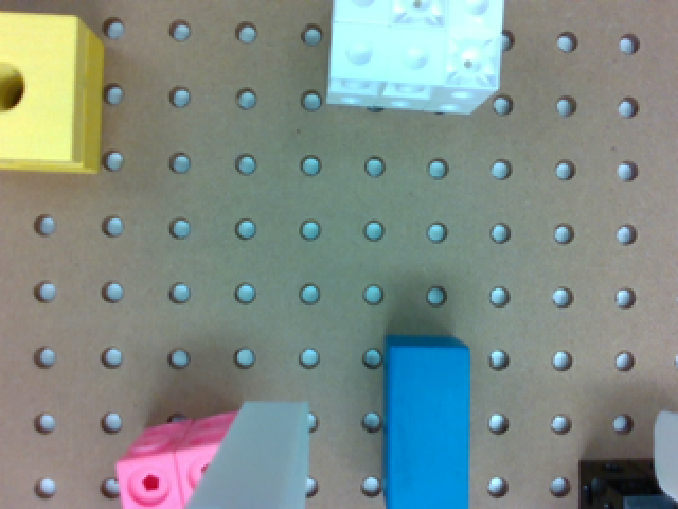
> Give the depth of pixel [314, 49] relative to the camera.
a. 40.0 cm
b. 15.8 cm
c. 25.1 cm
c
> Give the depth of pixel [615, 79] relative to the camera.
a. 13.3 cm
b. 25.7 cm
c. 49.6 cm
b
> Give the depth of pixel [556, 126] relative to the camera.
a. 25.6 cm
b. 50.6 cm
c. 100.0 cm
a
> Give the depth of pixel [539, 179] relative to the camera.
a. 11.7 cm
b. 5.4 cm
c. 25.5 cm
c
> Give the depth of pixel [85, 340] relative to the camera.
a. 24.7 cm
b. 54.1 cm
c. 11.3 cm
a
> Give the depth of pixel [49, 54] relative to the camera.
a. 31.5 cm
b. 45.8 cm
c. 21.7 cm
c
